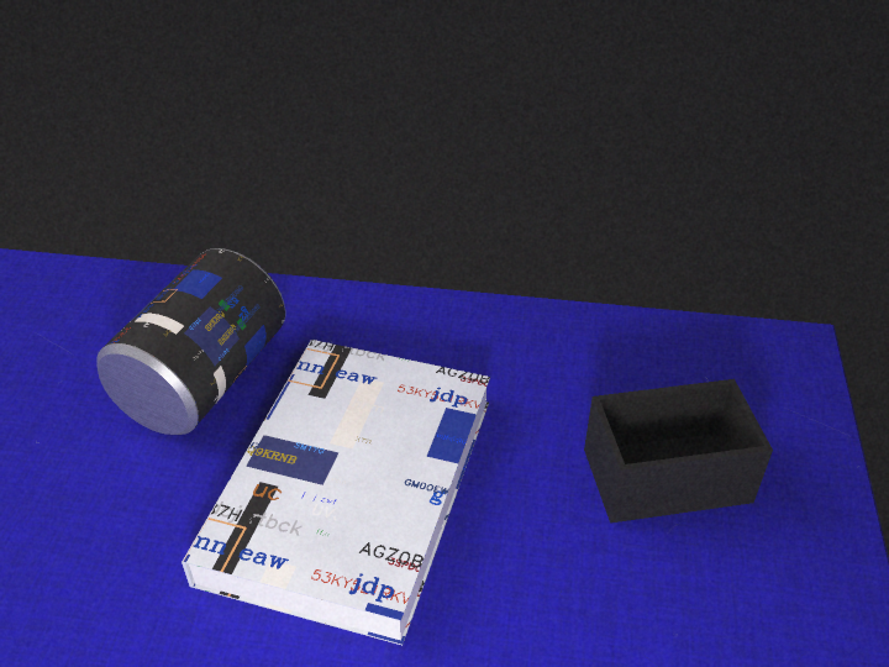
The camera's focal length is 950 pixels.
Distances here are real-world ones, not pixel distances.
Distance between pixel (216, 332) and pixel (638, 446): 11 inches
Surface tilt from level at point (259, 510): 0 degrees
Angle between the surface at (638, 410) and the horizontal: 90 degrees
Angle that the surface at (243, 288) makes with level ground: 38 degrees
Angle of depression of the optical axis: 43 degrees
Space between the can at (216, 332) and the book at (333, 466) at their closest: 1 inch
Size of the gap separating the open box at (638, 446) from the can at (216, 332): 9 inches
